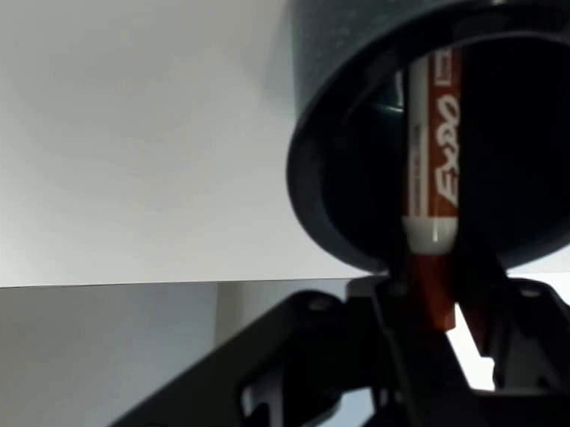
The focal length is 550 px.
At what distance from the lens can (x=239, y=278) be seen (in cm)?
32.5

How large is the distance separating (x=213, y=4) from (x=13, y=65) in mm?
82

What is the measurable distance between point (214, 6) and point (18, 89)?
0.287 feet

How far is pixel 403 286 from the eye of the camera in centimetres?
12.7

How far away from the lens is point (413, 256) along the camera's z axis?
149 mm

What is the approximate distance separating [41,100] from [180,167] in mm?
62

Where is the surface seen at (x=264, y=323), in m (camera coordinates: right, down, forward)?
(-0.004, 0.023, 0.114)

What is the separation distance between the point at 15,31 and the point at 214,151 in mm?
87

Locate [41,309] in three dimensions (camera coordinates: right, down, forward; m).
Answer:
(-0.449, 0.177, 1.055)

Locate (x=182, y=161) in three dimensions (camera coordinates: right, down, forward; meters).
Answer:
(-0.046, -0.024, 0.252)

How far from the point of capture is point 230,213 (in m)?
0.28

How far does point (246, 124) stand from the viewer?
23.5cm

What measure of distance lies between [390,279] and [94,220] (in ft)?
0.64

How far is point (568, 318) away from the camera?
10.8cm

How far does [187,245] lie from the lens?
0.30m

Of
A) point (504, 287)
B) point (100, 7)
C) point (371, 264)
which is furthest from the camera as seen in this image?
point (100, 7)

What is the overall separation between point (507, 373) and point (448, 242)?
0.05 meters

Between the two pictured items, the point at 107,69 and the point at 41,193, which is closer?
the point at 107,69

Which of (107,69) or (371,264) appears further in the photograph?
(107,69)

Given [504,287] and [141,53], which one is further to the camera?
[141,53]

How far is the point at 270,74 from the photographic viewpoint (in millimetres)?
216

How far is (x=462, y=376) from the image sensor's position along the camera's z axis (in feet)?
0.29

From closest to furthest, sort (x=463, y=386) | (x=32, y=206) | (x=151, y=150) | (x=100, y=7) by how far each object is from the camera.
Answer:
(x=463, y=386)
(x=100, y=7)
(x=151, y=150)
(x=32, y=206)
